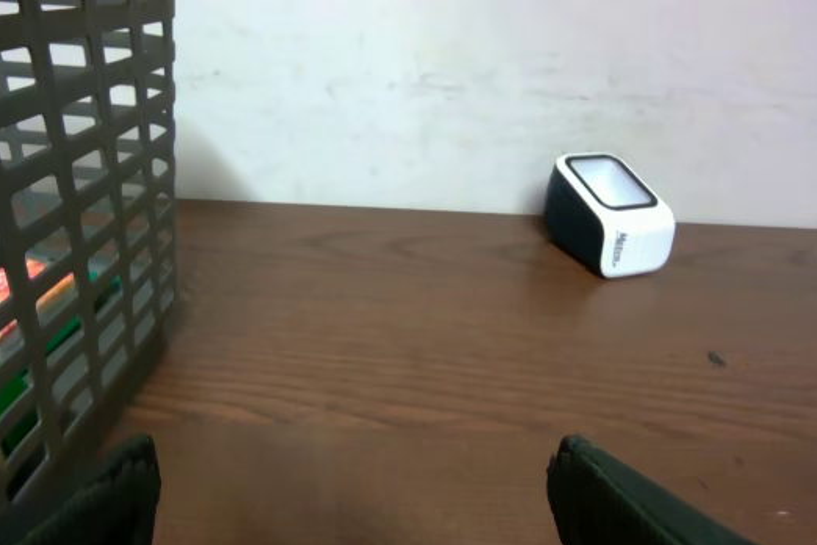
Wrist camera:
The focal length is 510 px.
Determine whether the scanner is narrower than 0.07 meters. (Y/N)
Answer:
N
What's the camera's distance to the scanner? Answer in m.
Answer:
roughly 0.464 meters
